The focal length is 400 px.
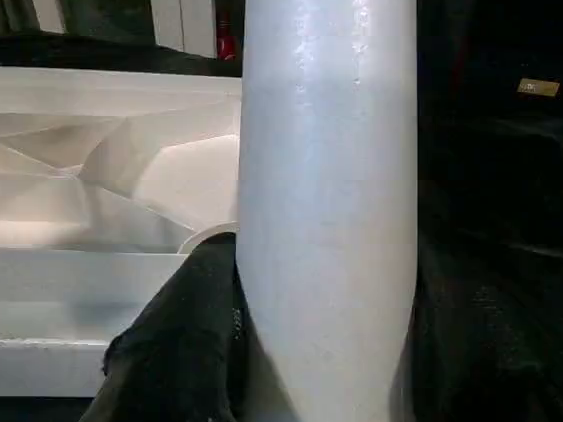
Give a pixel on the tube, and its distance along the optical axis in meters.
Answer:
(328, 201), 0.081 meters

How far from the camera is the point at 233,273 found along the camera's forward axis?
88 millimetres

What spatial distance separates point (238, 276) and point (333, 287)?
0.89 inches

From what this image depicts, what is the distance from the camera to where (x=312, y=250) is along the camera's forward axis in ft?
0.26

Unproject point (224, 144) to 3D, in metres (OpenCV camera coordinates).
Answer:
(-0.055, -0.064, 0.384)

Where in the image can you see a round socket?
(204, 236)

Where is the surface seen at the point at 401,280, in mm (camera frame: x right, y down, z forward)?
(25, 15, 83)

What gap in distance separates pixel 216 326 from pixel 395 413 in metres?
0.04

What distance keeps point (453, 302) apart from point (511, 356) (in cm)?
1.5

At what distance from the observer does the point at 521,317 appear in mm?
67

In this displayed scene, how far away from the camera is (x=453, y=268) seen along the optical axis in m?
0.08

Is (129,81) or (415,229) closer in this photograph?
(415,229)

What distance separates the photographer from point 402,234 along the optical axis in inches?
3.35

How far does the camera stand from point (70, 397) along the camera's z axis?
175 mm

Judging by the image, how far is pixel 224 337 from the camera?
2.76 inches

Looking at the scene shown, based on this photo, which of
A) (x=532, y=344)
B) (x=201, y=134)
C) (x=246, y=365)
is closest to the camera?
(x=532, y=344)

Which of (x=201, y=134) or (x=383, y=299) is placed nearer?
(x=383, y=299)

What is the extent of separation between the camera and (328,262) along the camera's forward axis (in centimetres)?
7.9

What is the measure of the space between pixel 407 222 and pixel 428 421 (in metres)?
0.04
